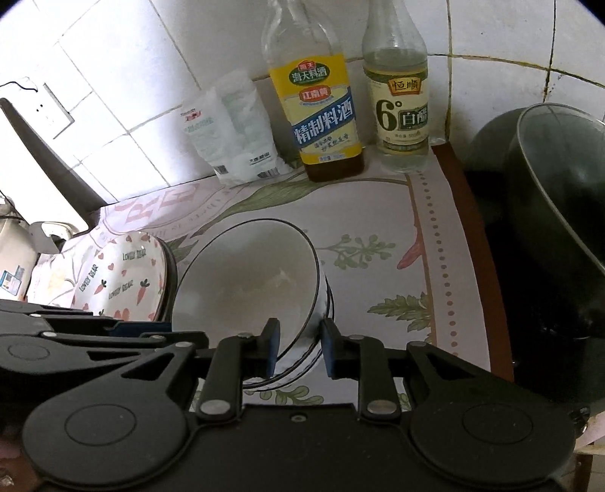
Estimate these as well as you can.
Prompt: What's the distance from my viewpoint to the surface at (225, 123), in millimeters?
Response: Depth: 300 mm.

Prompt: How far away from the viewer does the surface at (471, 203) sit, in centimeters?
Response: It's 26.7 cm away.

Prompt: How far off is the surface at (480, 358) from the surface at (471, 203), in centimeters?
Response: That's roughly 16.8 cm.

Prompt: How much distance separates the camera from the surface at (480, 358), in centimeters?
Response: Maybe 19.4 cm.

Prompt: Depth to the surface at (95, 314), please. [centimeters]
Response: About 31.8 cm.

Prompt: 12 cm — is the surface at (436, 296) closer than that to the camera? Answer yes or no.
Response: No

